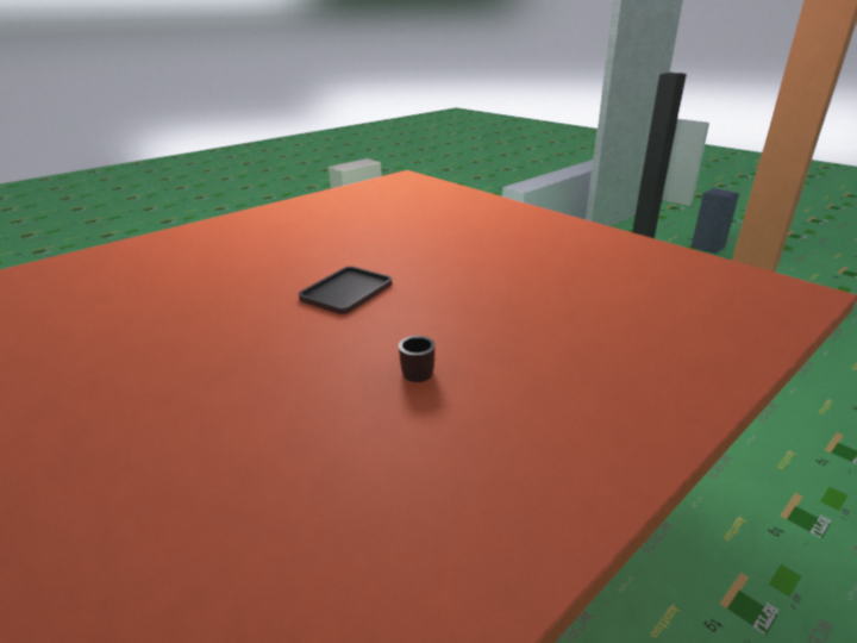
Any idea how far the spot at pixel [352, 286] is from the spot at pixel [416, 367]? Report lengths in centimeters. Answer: ~29.3 cm
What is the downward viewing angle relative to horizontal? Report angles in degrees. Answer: ~30 deg
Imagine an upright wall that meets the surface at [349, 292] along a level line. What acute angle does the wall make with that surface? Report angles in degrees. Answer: ~90 deg
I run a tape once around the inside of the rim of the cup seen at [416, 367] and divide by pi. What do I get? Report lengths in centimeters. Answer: ~3.6 cm
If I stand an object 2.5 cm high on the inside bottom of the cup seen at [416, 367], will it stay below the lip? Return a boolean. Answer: true
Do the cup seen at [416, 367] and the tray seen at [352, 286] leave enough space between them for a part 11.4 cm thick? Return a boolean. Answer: true
